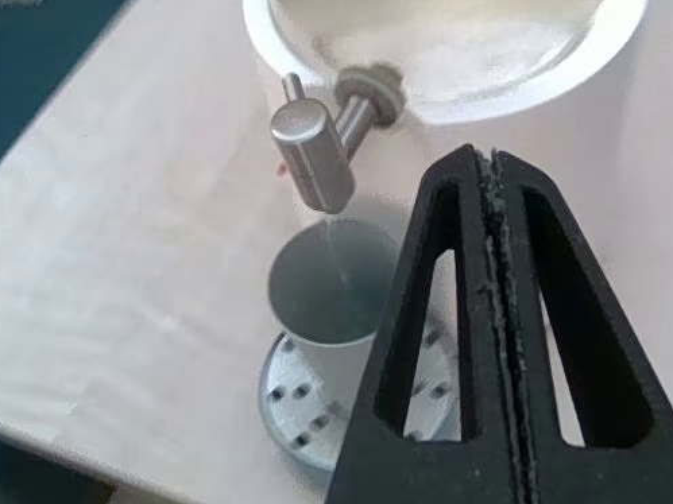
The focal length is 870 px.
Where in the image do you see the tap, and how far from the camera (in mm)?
(314,151), 360 mm

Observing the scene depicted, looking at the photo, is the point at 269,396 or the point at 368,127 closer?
the point at 368,127

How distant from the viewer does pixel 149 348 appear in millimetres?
618

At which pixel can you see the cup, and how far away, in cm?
(331, 290), 43.9 cm

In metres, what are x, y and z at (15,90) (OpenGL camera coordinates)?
(-0.455, 0.231, -1.259)

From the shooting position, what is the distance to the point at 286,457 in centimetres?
55.4

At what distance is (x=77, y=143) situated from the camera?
0.746 metres

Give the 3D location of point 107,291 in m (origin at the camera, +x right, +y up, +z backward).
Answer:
(-0.168, -0.029, -0.654)

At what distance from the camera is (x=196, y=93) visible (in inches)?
29.81

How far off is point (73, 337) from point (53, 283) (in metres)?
0.054

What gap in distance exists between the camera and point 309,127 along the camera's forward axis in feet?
1.167

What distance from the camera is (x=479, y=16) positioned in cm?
36.3

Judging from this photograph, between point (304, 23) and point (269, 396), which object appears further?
point (269, 396)

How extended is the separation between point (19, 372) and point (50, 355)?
2.4 centimetres

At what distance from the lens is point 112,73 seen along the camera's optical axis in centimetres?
78.9

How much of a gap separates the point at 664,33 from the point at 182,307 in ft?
1.482

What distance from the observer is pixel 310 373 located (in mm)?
533

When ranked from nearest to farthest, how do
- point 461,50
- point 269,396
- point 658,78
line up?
point 461,50 → point 269,396 → point 658,78

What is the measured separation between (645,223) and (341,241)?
0.267 metres
